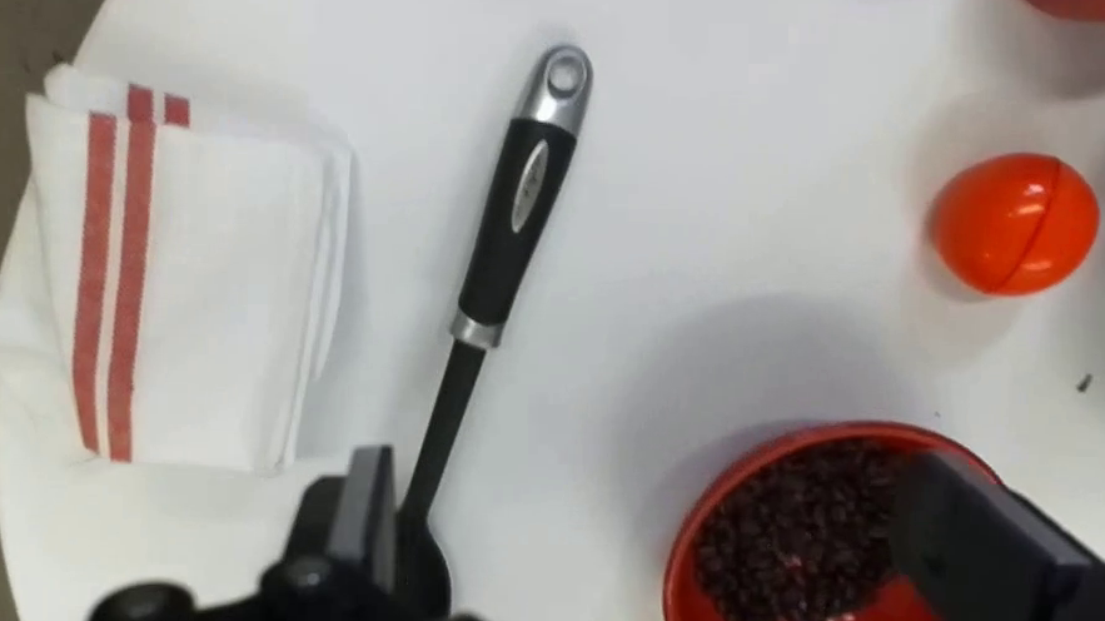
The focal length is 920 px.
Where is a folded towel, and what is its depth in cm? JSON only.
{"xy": [217, 288], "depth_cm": 36.6}
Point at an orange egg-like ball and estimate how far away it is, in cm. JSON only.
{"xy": [1015, 224], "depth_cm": 36.4}
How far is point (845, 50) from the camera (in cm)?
38.8
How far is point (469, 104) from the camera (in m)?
0.394
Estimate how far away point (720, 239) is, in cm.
41.8
